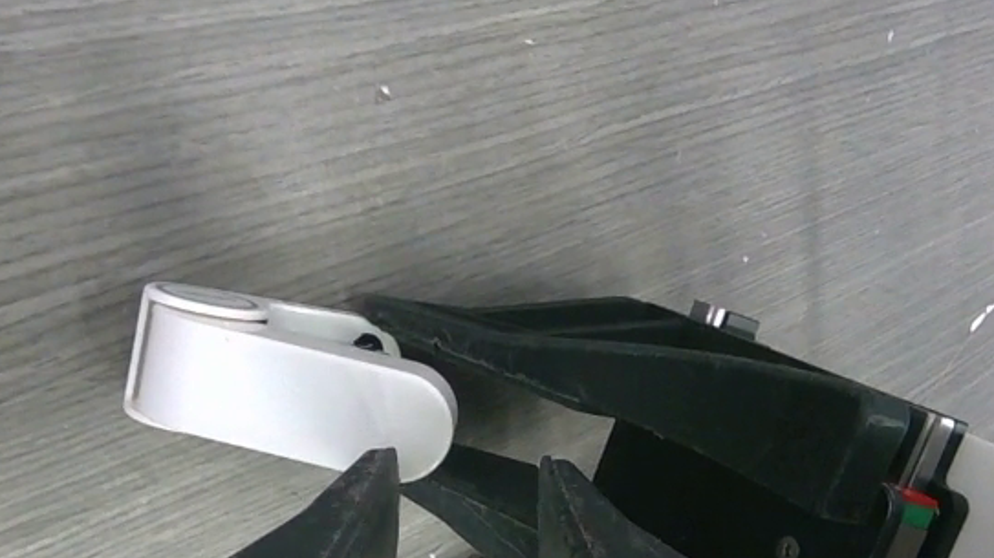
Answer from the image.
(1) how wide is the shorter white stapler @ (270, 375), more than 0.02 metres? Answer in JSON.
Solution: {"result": true}
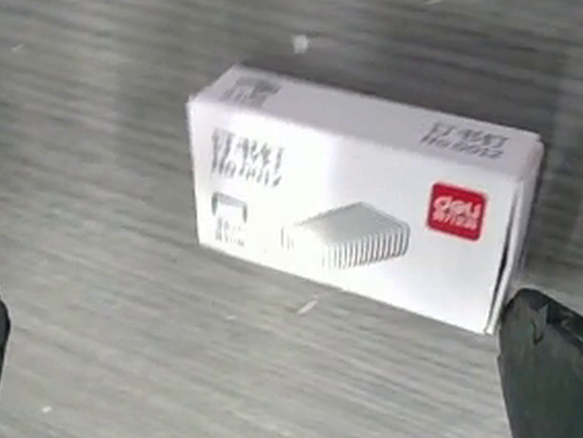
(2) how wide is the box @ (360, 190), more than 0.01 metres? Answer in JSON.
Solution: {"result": true}
